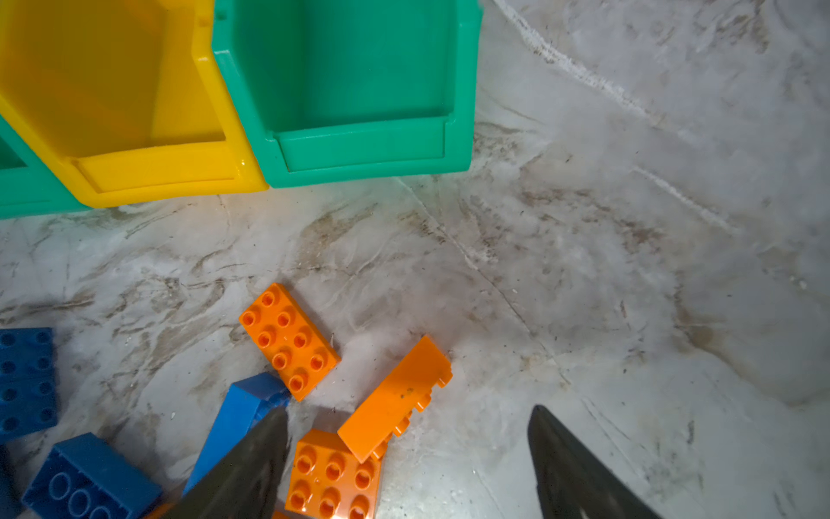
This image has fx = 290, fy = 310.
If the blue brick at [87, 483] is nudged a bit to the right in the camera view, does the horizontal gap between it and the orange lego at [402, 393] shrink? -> yes
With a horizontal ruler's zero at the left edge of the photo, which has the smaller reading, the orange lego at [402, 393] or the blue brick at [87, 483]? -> the blue brick
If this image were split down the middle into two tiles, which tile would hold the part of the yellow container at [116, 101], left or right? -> left
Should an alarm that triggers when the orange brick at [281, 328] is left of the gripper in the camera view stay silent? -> no
